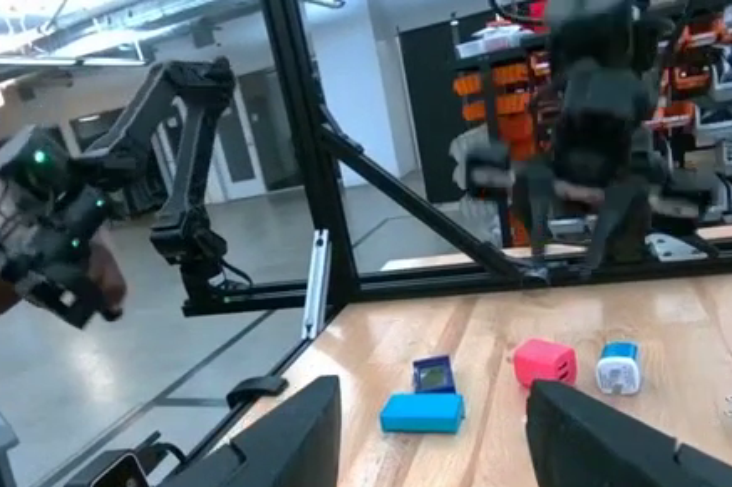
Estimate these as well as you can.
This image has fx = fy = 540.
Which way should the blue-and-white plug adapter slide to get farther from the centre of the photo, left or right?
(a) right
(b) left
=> (a) right
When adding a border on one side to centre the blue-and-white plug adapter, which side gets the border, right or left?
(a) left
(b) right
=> (b) right
